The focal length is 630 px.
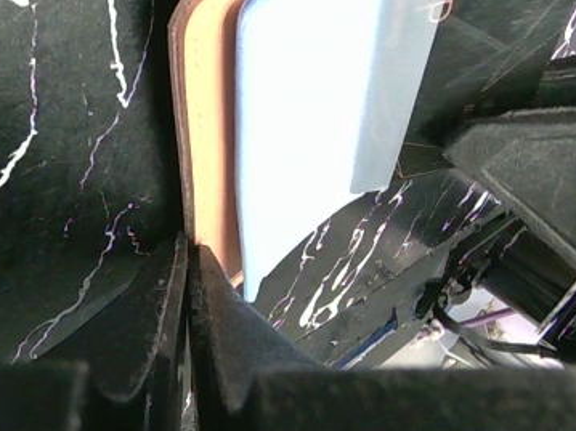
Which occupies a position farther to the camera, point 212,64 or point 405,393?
point 212,64

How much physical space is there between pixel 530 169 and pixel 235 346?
0.114m

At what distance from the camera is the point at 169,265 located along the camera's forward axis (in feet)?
0.403

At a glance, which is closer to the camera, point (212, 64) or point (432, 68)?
point (212, 64)

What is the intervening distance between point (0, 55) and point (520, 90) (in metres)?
0.142

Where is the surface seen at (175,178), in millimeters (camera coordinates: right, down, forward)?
(-24, -8, 133)

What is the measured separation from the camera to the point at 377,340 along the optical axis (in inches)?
16.66

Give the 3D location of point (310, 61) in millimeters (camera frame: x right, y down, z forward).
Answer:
(4, -30, 124)

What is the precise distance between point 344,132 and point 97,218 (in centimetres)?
6.4

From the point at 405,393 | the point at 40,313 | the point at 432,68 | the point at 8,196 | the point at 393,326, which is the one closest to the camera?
the point at 405,393

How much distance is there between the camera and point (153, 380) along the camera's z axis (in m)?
0.071

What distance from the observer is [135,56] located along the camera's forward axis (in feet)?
0.332

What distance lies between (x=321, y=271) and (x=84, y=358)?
176 mm

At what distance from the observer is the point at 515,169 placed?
0.173 metres

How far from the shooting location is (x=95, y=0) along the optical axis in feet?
0.288

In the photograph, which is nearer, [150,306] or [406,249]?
[150,306]

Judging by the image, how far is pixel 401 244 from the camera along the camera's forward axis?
320 millimetres

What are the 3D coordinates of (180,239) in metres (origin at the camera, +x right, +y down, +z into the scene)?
(-0.024, 0.005, 0.141)

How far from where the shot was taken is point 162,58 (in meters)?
0.107

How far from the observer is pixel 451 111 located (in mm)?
179

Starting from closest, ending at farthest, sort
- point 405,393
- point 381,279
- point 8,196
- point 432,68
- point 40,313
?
point 405,393, point 8,196, point 40,313, point 432,68, point 381,279

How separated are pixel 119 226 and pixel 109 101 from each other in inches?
1.33

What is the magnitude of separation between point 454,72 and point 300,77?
0.194 feet
